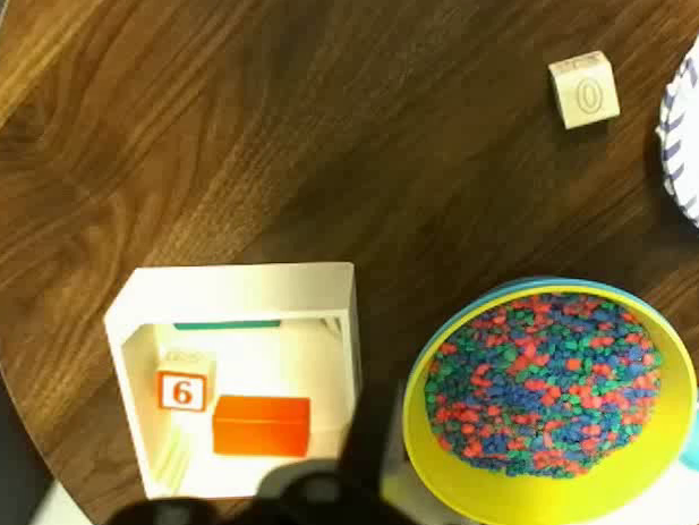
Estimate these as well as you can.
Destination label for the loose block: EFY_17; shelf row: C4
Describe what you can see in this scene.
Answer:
A dark wooden table holds an open white box with some blocks inside, and a round yellow container full of small red, blue and green pieces. A pale block sits alone on the table, and part of a striped white item shows at the right edge. Dark, blurry shapes are visible along the bottom of the view.
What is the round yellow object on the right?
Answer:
A bowl of small colourful pieces
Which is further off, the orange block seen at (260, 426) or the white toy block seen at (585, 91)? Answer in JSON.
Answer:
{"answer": "orange block"}
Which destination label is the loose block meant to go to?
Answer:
EFY_17
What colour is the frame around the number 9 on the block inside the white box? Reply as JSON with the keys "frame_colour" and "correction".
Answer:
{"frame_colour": "orange-red", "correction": "The number on the block is 6, not 9."}
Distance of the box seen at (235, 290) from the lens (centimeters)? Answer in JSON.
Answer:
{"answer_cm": 49.8}
